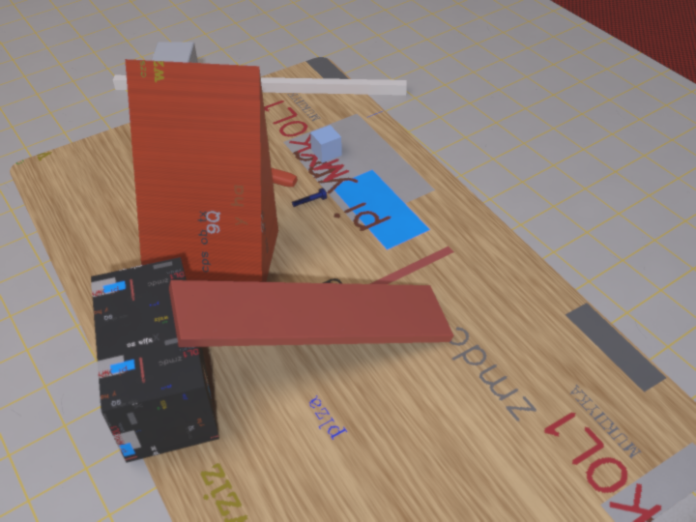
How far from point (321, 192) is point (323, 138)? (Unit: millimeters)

53 millimetres.

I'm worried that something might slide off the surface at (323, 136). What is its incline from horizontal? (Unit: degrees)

1 deg.

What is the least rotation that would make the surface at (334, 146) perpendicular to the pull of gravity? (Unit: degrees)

90 deg.

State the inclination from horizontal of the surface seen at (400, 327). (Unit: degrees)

20 deg.

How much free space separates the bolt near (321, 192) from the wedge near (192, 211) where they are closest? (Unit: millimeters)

24 millimetres.

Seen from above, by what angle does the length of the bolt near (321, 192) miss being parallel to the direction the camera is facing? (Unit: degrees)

64 deg.

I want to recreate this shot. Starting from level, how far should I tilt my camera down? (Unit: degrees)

48 deg.

